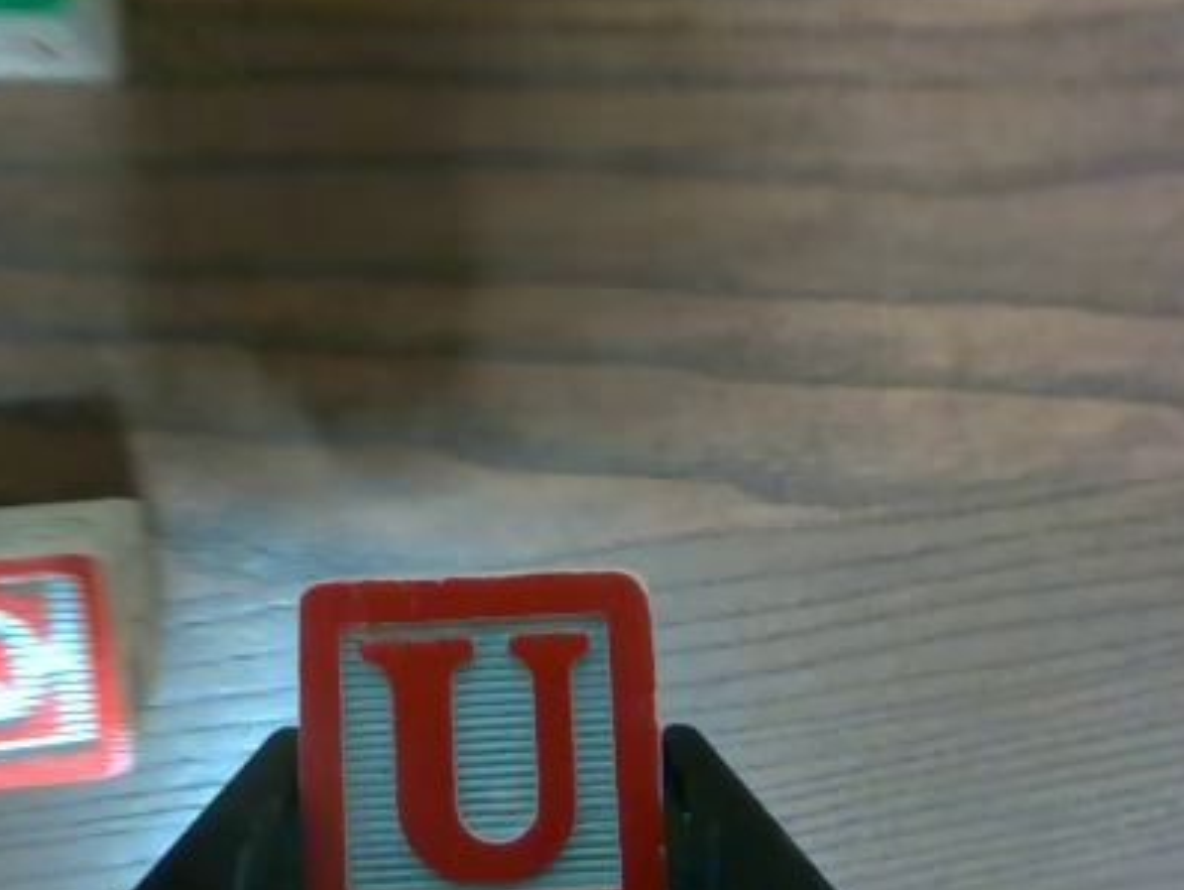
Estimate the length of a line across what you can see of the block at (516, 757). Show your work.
True span ≈ 2.9 cm
Edges: (303, 766), (660, 751)
Span in the image = √((660 - 303)² + (766 - 751)²) = 357 px
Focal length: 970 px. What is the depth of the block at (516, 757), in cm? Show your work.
Depth = focal length × true span / span in the image = 970 × 2.9 / 357 = 7.9 cm
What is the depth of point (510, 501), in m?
0.153
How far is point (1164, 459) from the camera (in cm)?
17.3
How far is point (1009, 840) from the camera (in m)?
0.179
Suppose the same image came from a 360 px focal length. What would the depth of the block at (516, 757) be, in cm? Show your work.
Depth = focal length × true span / span in the image = 360 × 2.9 / 357 = 2.9 cm
